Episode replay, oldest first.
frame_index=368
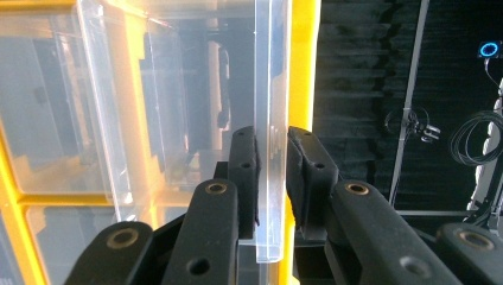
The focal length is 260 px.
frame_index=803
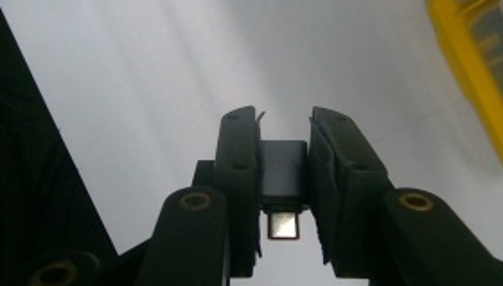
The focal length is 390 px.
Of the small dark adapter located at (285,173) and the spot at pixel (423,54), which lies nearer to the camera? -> The small dark adapter located at (285,173)
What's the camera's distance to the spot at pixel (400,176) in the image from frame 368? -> ~209.0 cm
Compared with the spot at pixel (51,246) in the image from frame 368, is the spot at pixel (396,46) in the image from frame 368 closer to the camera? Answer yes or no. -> No
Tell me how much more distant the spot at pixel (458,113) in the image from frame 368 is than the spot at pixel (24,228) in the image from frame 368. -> ~175.8 cm
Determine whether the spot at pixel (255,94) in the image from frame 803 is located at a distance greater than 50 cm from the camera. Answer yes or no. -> No
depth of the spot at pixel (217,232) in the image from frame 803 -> ~6.4 cm
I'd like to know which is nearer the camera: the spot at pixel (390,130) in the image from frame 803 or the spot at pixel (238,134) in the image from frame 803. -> The spot at pixel (238,134) in the image from frame 803
